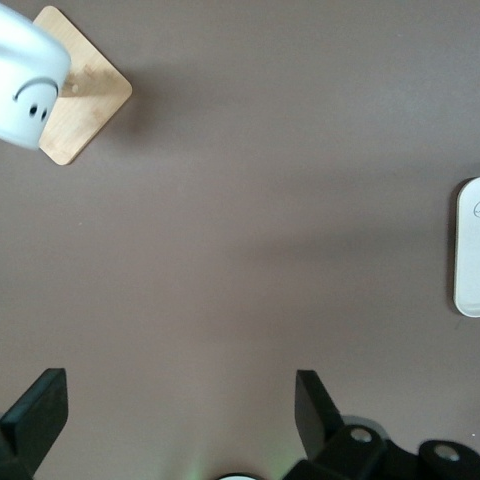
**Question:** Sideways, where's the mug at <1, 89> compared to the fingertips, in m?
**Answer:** 0.144 metres left

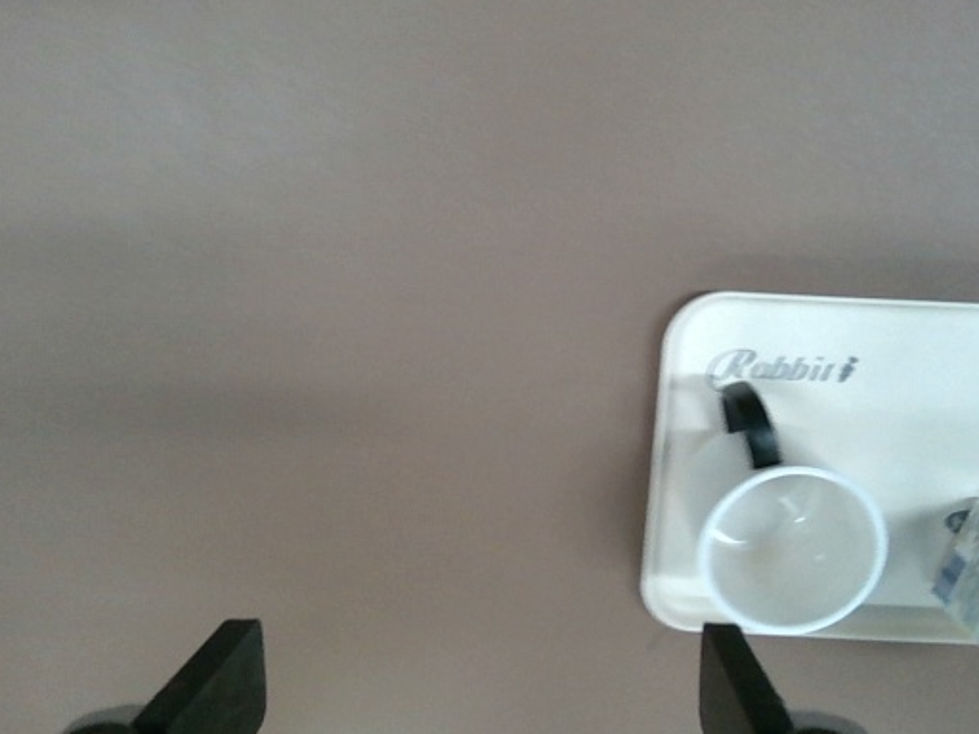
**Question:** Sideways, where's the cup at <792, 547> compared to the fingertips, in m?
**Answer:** 0.173 metres right

